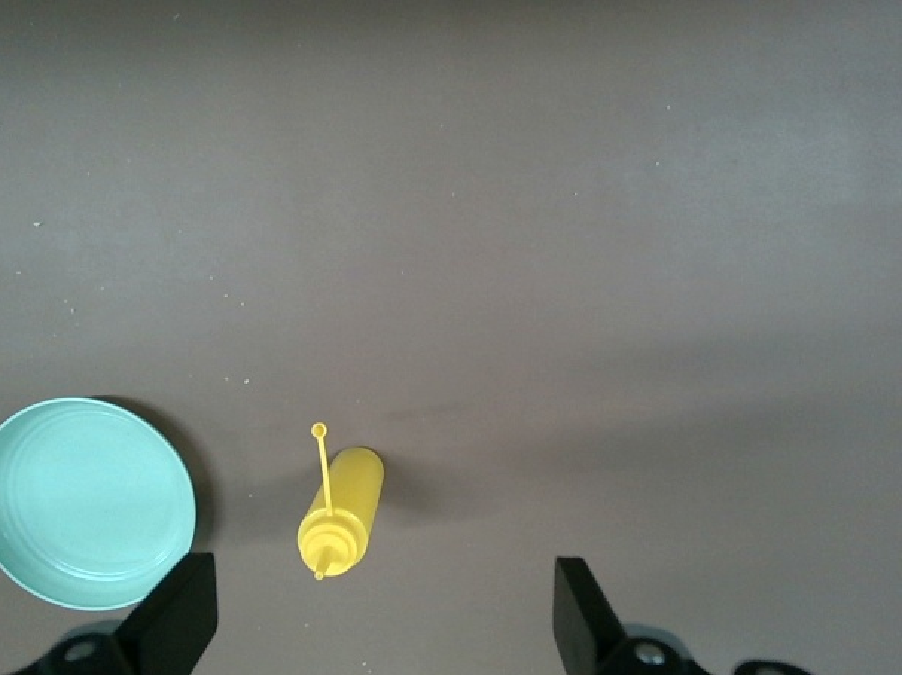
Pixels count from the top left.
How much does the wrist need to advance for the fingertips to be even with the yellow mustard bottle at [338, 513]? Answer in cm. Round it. 22cm
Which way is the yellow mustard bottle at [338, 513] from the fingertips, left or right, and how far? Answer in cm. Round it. 5cm left
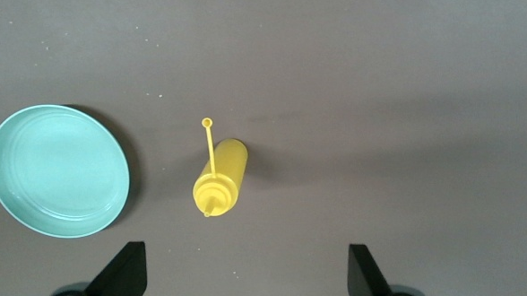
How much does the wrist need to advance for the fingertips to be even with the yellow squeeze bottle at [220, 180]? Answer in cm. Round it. 19cm
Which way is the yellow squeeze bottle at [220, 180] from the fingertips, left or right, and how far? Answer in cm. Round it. 4cm left
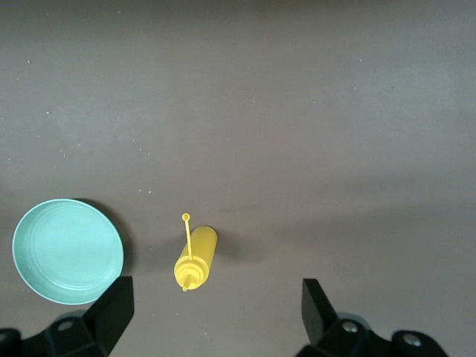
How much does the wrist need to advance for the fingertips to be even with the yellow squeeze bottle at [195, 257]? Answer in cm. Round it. 22cm
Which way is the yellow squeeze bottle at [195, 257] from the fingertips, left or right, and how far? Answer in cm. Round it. 5cm left
